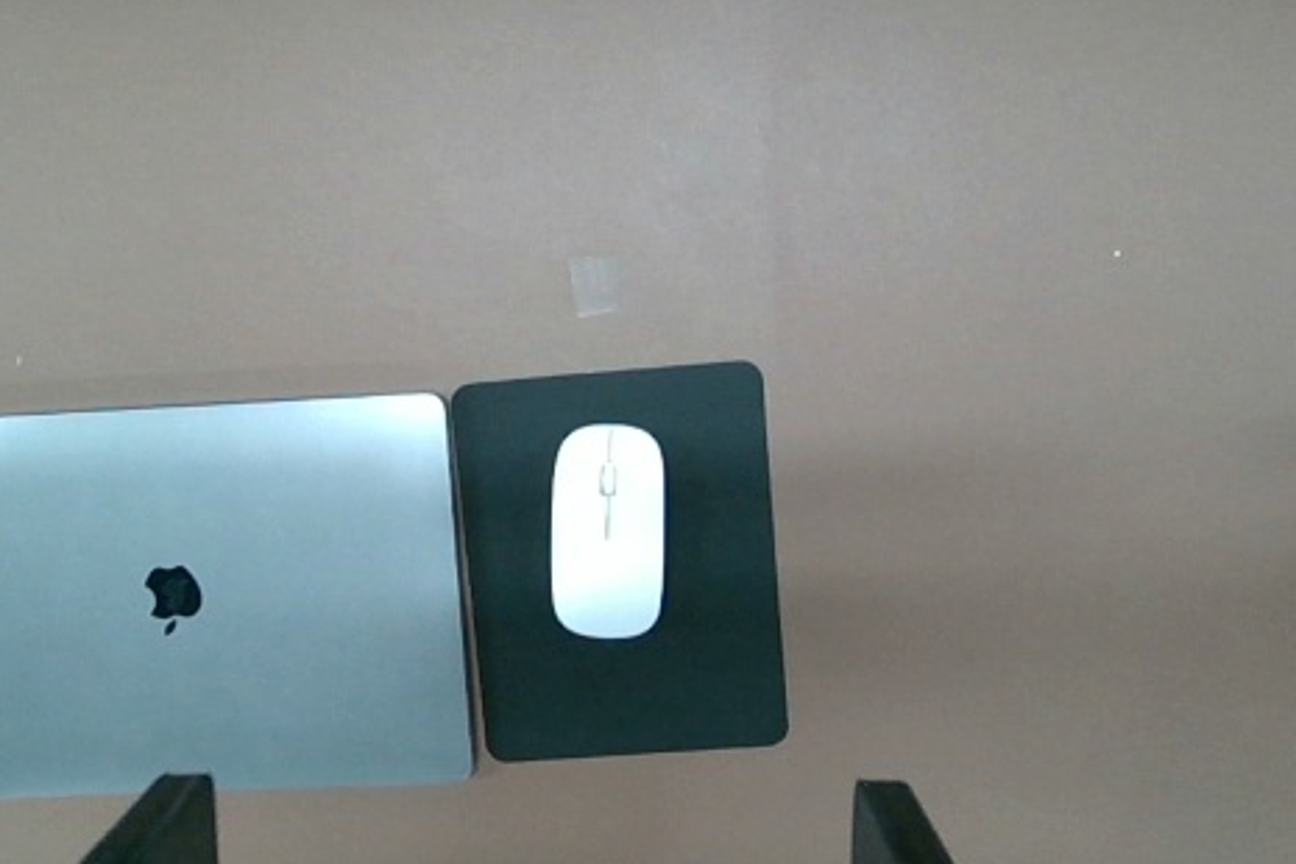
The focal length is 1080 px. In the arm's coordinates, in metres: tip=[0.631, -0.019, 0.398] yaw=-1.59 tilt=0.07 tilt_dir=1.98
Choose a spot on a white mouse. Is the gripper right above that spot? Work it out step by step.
White mouse: pixel (611, 466)
Where the gripper would land: (635, 425)
Error right in the picture ≈ -0.013 m
Error up in the picture ≈ -0.021 m
Picture right, in the arm's axes = (cos(yaw), sin(yaw)) = (cos(-1.59), sin(-1.59)) = (-0.019, -1.000)
Picture up, in the arm's axes = (-sin(yaw), cos(yaw)) = (1.000, -0.019)
Move = error right * picture right + error up * picture up = -0.013 * (-0.019, -1.000) + (-0.021) * (1.000, -0.019) = (-0.021, 0.013) m
Target = tip + move = (0.631, -0.019) + (-0.021, 0.013) = (0.610, -0.006) m
Length of the move = sqrt((-0.021)^2 + 0.013^2) = 0.025 m
Lined up (within 0.02 m)? 0.025 >= 0.02, so no
